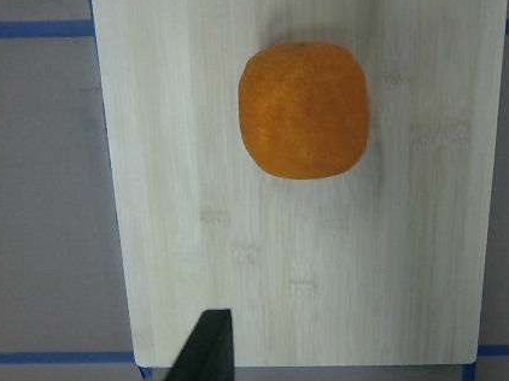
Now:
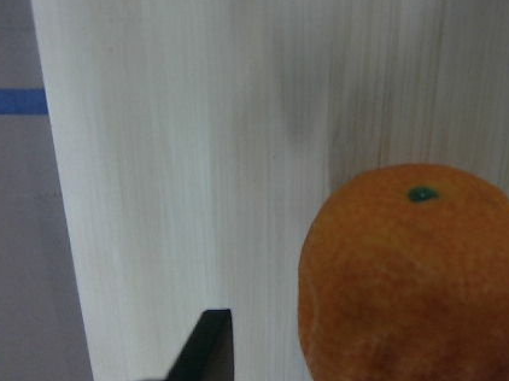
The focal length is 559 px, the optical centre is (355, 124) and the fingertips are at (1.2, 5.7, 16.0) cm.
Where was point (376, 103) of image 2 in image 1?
[282, 13]
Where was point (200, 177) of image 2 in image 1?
[183, 64]
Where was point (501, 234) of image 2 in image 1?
[339, 59]
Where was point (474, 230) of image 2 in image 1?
[324, 55]
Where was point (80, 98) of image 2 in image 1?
[114, 18]
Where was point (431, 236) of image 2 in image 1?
[300, 55]
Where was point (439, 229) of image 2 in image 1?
[305, 53]
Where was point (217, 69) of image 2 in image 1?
out of view
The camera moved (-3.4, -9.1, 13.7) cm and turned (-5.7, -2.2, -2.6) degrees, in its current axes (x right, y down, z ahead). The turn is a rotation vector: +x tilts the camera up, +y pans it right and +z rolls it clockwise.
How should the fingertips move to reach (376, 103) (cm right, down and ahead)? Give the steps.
Same point in image 1: (282, 13)
Lens distortion: small
Corrected for the turn = (282, 13) rotated by (5.7, 2.2, 2.6) degrees = (309, -48)
Disparity in y = -48 - 103 = -151 px
Pixels from centre = -48 - 124 = -172 px
Depth = (focal length * move down - pixels from centre * move ahead) / disparity = (559 * (-9.1) - (-172) * 13.7) / (-151) = (-5086.9 - (-2356.4)) / (-151) = -2730.5 / (-151) = 18.1 cm
Right of the camera = (x - centre x) * depth / focal length = (376 - 355) * 18.1 / 559 = 0.7 cm
Down from the camera = (y - centre y) * depth / focal length = (103 - 124) * 18.1 / 559 = -0.7 cm
Offset = (right, down, depth) - fingertips = (0.7, -0.7, 18.1) - (1.2, 5.7, 16.0) = (-0.5, -6.4, 2.1) cm
Is that point where the fingertips would close? no
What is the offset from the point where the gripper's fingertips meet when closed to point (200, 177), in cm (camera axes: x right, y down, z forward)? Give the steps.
Same point in image 1: (183, 64)
Lens distortion: small
Corrected for the turn = (183, 64) rotated by (5.7, 2.2, 2.6) degrees = (208, 1)
Disparity in y = 1 - 177 = -176 px
Pixels from centre = 1 - 124 = -123 px
Depth = (focal length * move down - pixels from centre * move ahead) / disparity = (559 * (-9.1) - (-123) * 13.7) / (-176) = (-5086.9 - (-1685.1)) / (-176) = -3401.8 / (-176) = 19.3 cm
Right of the camera = (x - centre x) * depth / focal length = (200 - 355) * 19.3 / 559 = -5.4 cm
Down from the camera = (y - centre y) * depth / focal length = (177 - 124) * 19.3 / 559 = 1.8 cm
Offset = (right, down, depth) - fingertips = (-5.4, 1.8, 19.3) - (1.2, 5.7, 16.0) = (-6.6, -3.9, 3.3) cm
Is that point where the fingertips would close? no
